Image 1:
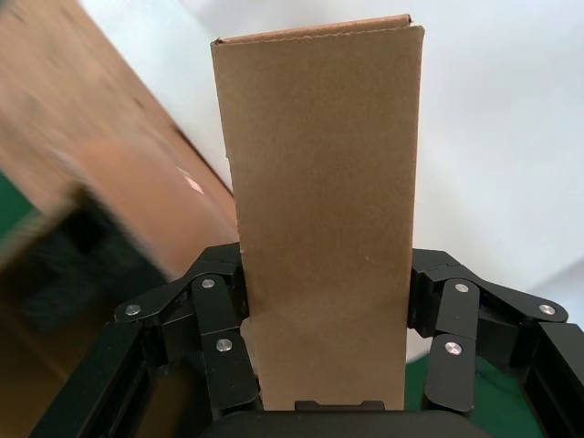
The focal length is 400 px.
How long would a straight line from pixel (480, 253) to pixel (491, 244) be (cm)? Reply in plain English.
1.6 centimetres or so.
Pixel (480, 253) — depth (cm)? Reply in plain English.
48.2 centimetres, roughly.
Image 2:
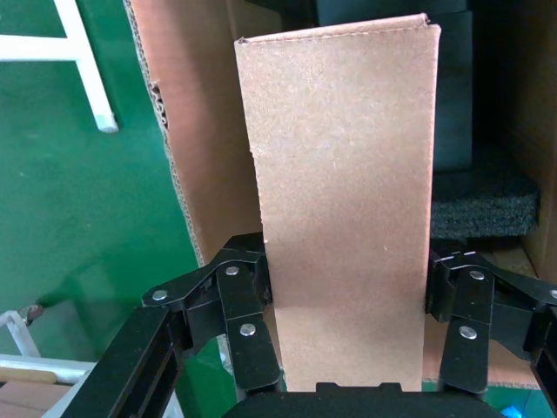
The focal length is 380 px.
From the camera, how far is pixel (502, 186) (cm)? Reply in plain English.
Its depth is about 36.7 centimetres.
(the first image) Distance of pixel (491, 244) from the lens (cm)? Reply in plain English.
About 47.8 centimetres from the camera.
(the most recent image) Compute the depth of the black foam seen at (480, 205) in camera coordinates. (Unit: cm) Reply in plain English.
Somewhere near 34.9 centimetres.
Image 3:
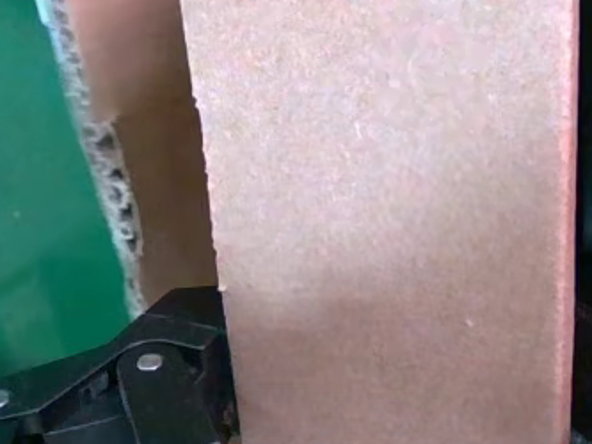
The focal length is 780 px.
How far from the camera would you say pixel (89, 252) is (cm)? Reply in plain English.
About 147.3 centimetres.
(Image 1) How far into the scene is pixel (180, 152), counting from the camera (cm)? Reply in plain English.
Looks like 40.8 centimetres.
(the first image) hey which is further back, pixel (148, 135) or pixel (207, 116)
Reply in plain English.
pixel (207, 116)
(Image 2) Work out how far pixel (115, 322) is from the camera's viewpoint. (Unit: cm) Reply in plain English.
About 177.5 centimetres.
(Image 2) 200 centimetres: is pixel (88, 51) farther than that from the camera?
no
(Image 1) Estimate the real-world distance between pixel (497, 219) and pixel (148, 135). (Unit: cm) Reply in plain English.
Somewhere around 39.6 centimetres.
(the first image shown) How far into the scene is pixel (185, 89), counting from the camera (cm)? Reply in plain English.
Approximately 42.1 centimetres.
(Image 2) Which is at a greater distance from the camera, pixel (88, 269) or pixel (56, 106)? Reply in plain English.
Pixel (88, 269), it's more distant.
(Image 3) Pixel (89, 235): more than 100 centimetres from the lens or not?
yes
